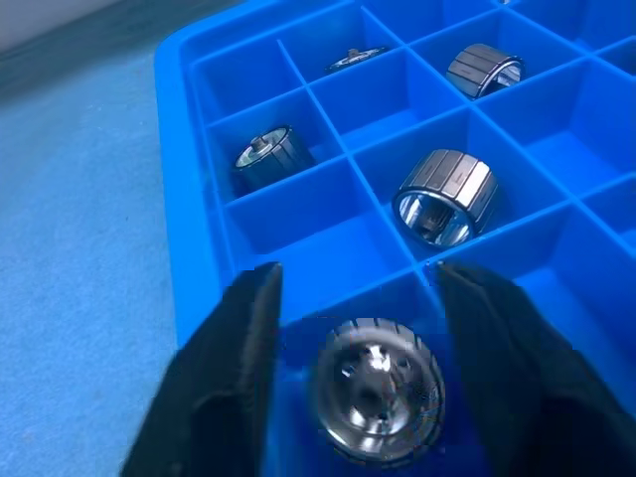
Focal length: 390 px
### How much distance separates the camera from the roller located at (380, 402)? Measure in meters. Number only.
0.11

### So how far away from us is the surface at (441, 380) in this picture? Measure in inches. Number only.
4

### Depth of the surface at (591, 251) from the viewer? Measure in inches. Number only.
5

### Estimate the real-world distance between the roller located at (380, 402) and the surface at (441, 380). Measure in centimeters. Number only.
2

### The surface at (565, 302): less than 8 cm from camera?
no

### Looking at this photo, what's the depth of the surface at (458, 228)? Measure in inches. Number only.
5

